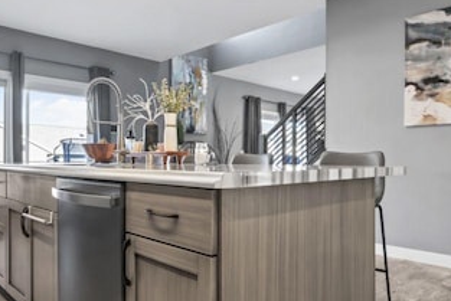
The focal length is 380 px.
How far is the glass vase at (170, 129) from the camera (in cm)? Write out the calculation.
Endpoints: (170, 112), (170, 152)
True span ≈ 20.4 cm
Span in the image = 152 − 112 = 40 px
Distance from the camera = focal length × true span ÷ span in the image = 380 × 20.4 ÷ 40 = 193.8 cm
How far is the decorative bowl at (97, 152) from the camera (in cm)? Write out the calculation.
Endpoints: (83, 148), (115, 148)
True span ≈ 18.2 cm
Span in the image = 115 − 83 = 32 px
Distance from the camera = focal length × true span ÷ span in the image = 380 × 18.2 ÷ 32 = 216.1 cm
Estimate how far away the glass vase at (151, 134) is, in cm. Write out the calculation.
Endpoints: (151, 121), (151, 151)
True span ≈ 16.5 cm
Span in the image = 151 − 121 = 30 px
Distance from the camera = focal length × true span ÷ span in the image = 380 × 16.5 ÷ 30 = 209.0 cm
